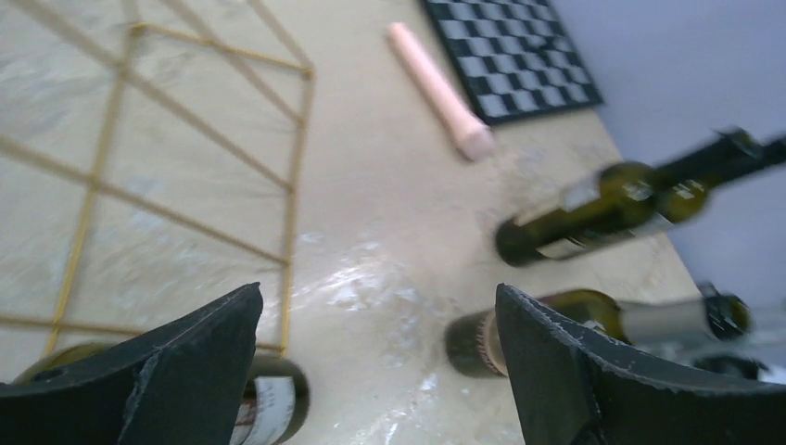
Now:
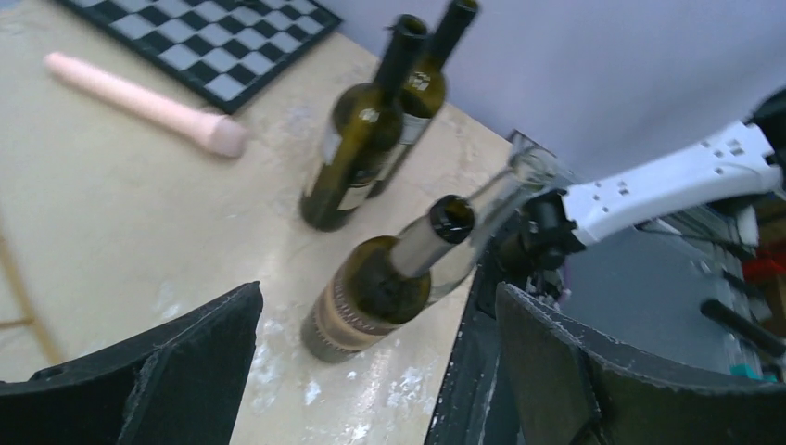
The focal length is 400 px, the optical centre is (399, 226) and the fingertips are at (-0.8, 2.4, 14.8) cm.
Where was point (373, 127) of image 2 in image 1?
[628, 202]
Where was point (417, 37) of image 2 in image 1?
[746, 151]
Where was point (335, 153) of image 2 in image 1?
[581, 204]
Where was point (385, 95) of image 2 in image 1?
[666, 181]
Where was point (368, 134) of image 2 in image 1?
[620, 206]
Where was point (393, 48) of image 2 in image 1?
[713, 149]
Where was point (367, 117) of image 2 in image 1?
[630, 191]
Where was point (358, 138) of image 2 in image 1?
[613, 204]
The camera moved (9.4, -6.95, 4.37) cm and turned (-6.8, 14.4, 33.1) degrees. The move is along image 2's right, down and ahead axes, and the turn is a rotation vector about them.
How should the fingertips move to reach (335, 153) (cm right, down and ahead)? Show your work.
Same point in image 1: (581, 204)
Lens distortion: small
Without the rotation = (581, 204) rotated by (6.8, -14.4, -33.1) degrees = (426, 97)
Parallax in x = 426 − 335 = 91 px
Pixels from centre = 426 − 399 = 27 px
Depth = (focal length × move right − pixels from centre × move ahead) / parallax = (400 × 9.4 − 27 × 4.37) / 91 = (3760 − 117.99) / 91 = 3642.01 / 91 = 40.0 cm
Right of the camera = (x − centre x) × depth / focal length = (335 − 399) × 40.0 / 400 = -6.4 cm
Down from the camera = (y − centre y) × depth / focal length = (153 − 226) × 40.0 / 400 = -7.3 cm
From the fingertips = (right, down, depth) − fingertips = (-6.4, -7.3, 40.0) − (-0.8, 2.4, 14.8) = (-5.6, -9.7, 25.2) cm
Between the fingers? no
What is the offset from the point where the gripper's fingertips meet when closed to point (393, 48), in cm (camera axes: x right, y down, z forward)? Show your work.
Same point in image 1: (713, 149)
Lens distortion: small
Without the rotation = (713, 149) rotated by (6.8, -14.4, -33.1) degrees = (497, -8)
Parallax in x = 497 − 393 = 104 px
Pixels from centre = 497 − 399 = 98 px
Depth = (focal length × move right − pixels from centre × move ahead) / parallax = (400 × 9.4 − 98 × 4.37) / 104 = (3760 − 428.26) / 104 = 3331.74 / 104 = 32.0 cm
Right of the camera = (x − centre x) × depth / focal length = (393 − 399) × 32.0 / 400 = -0.5 cm
Down from the camera = (y − centre y) × depth / focal length = (48 − 226) × 32.0 / 400 = -14.2 cm
From the fingertips = (right, down, depth) − fingertips = (-0.5, -14.2, 32.0) − (-0.8, 2.4, 14.8) = (0.3, -16.6, 17.2) cm
Between the fingers? no
